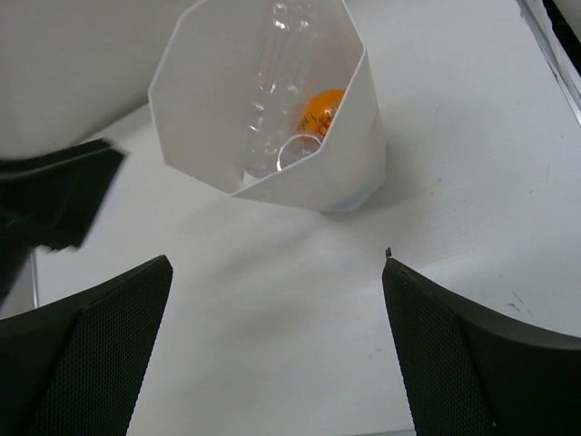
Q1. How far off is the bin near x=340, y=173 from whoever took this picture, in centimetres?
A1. 34.3 cm

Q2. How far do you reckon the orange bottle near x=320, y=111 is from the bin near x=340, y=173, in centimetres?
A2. 8.0 cm

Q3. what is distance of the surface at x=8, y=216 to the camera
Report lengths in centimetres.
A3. 25.3 cm

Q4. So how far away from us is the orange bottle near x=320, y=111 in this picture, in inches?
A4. 14.8 in

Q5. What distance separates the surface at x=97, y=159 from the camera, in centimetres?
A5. 28.3 cm

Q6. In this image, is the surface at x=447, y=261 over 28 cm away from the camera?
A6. yep

